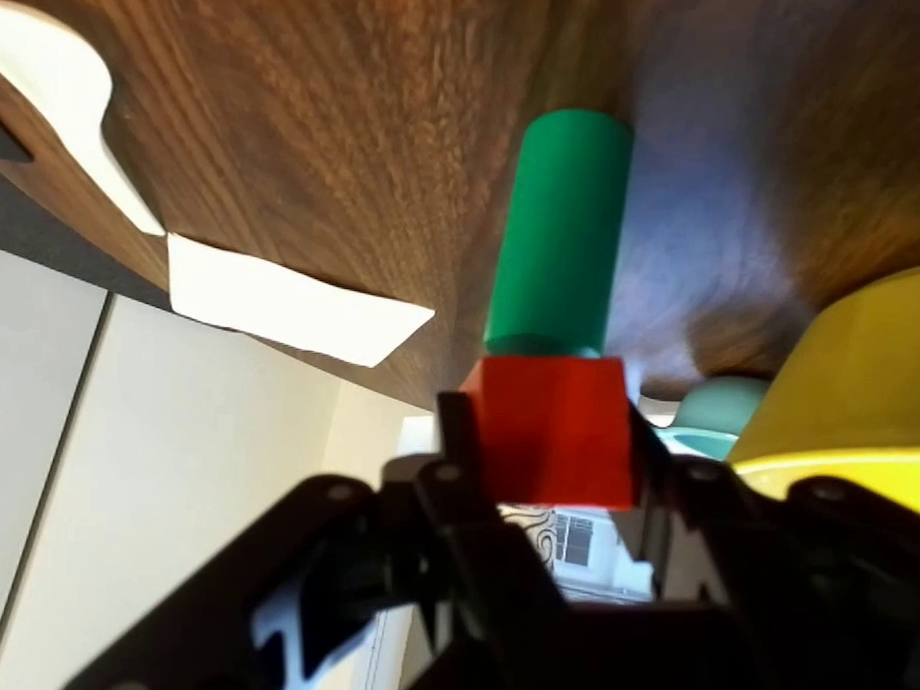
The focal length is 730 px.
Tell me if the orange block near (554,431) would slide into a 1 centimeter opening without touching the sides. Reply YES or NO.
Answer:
NO.
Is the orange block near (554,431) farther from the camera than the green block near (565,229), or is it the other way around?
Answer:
The green block.
